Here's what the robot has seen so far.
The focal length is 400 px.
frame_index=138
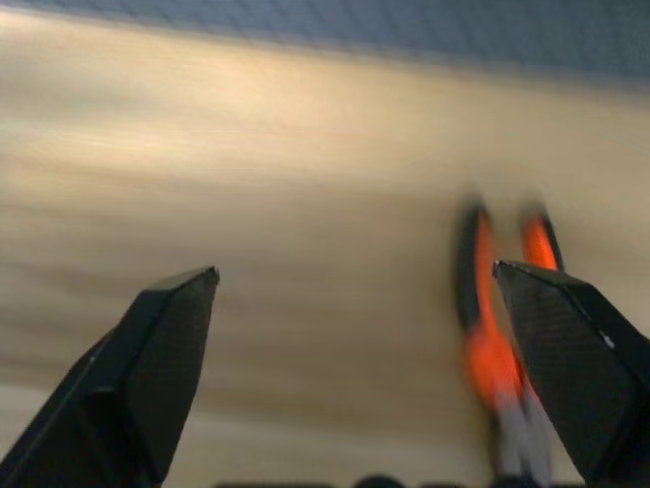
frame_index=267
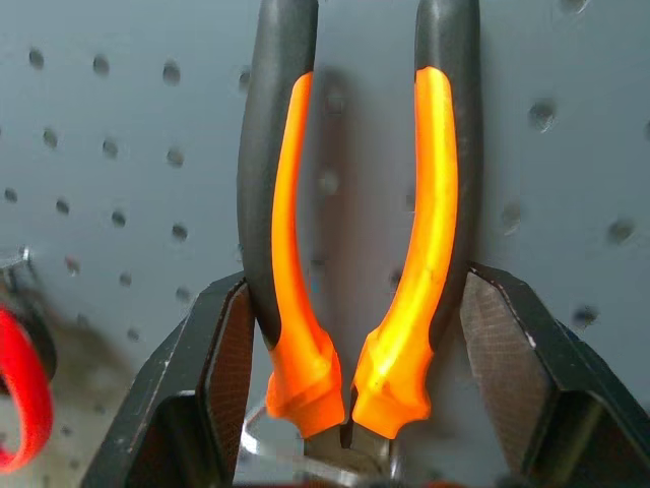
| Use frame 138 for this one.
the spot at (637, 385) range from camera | 2.3 in. |
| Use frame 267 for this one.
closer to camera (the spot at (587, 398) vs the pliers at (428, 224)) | The spot at (587, 398). |
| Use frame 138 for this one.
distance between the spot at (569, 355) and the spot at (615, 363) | 0.4 in. |
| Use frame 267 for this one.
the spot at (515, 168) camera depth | 3.9 in. |
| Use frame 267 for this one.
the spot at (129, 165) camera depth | 4.9 in. |
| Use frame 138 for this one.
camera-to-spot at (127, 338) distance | 2.6 in. |
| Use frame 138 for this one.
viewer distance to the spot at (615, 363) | 2.5 in. |
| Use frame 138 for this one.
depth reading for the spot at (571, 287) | 3.0 in. |
